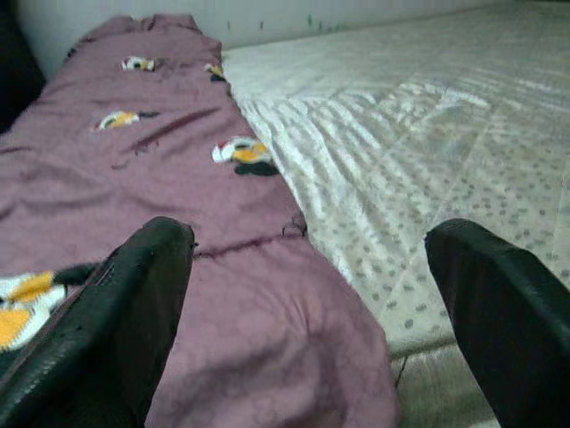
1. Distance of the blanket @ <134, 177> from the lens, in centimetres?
46.5 cm
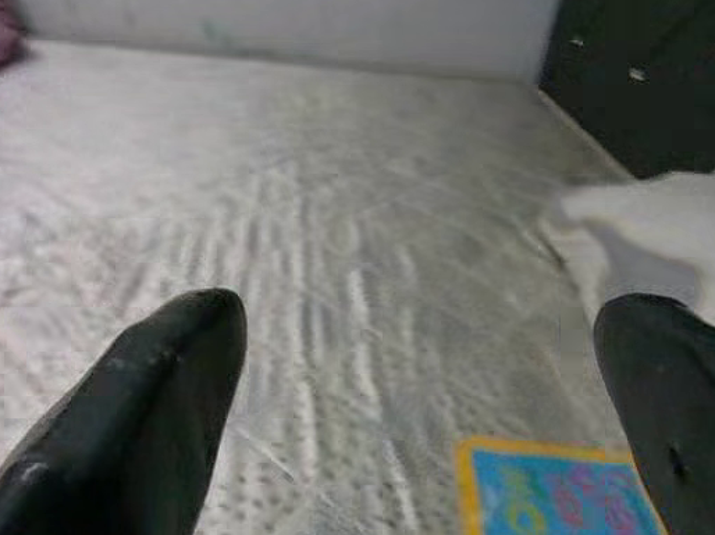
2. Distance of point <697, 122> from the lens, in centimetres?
92.8 cm
